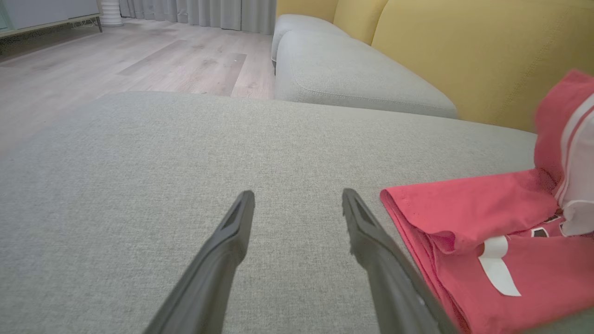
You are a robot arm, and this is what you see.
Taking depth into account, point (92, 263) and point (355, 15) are 224.3 cm apart.
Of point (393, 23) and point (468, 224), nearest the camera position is point (468, 224).
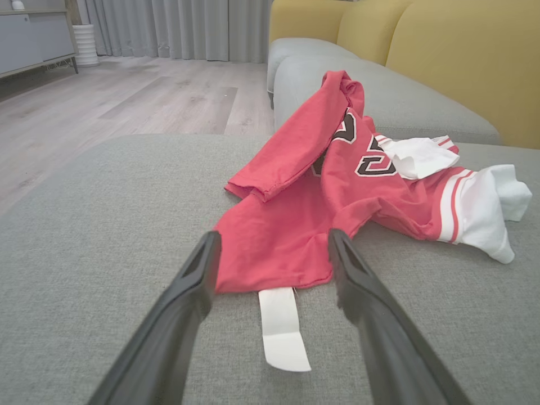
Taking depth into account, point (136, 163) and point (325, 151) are 25.1 cm apart.
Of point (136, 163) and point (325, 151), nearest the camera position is point (325, 151).
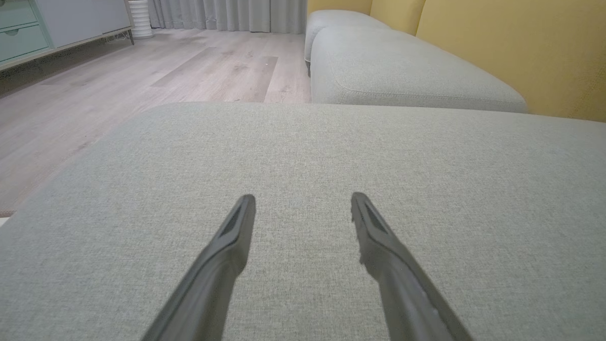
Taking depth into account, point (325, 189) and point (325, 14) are 231.1 cm apart.
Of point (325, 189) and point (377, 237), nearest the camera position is point (377, 237).
